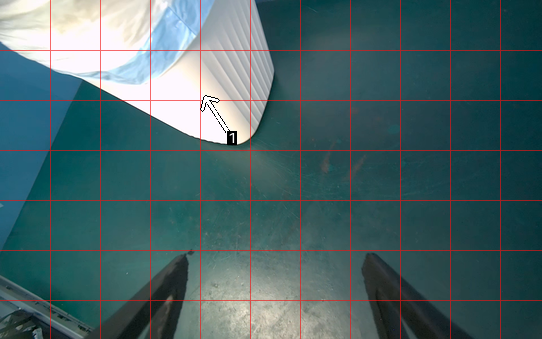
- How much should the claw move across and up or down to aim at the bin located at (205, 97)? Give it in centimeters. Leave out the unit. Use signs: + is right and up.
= [-7.7, 4.5]
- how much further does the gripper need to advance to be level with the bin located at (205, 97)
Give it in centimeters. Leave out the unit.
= 17.3
